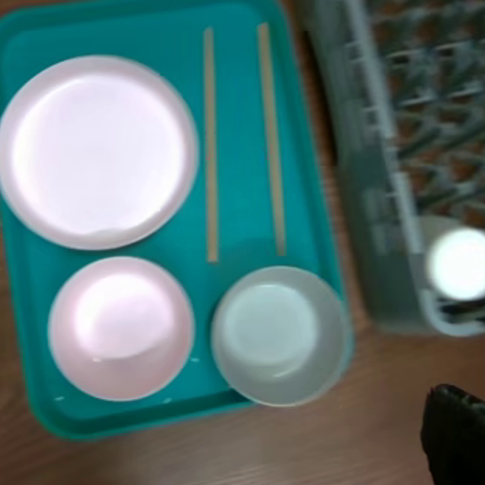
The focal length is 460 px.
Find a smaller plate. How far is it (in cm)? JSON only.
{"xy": [123, 309], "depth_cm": 42.0}
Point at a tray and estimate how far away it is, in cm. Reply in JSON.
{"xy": [144, 27], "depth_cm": 46.4}
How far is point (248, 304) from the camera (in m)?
0.44
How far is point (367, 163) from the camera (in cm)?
40.4
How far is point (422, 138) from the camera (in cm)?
46.9
